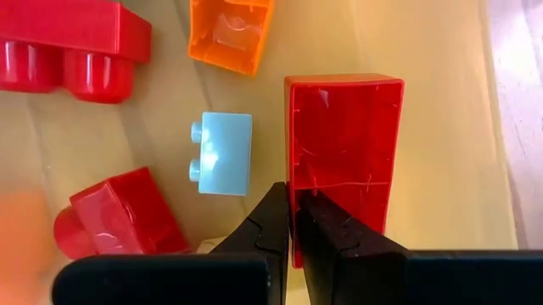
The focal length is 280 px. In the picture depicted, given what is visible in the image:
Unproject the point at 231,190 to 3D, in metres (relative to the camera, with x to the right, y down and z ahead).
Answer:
(-0.015, 0.015, 0.109)

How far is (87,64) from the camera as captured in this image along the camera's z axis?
109 millimetres

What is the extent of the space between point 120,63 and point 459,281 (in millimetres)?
128

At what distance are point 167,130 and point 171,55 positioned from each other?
0.123ft

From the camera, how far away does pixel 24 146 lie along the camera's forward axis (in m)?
0.136

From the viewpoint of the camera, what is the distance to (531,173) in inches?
6.05

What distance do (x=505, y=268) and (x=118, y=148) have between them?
0.149m

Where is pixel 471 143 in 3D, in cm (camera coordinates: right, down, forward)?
(11.0, -0.5, 15.0)

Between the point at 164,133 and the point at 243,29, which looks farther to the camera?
the point at 164,133

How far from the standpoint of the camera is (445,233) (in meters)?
0.152

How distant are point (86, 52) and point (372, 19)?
0.133m

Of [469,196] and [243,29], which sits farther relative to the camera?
[469,196]

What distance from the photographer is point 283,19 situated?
0.140 m

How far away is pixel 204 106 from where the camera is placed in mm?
140

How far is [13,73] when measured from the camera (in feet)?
0.360

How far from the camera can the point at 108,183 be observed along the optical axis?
107 millimetres

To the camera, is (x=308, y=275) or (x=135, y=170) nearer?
(x=308, y=275)

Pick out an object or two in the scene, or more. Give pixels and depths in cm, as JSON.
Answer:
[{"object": "light blue block", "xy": [224, 152], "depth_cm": 10.8}, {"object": "orange block", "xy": [231, 31], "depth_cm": 11.9}]
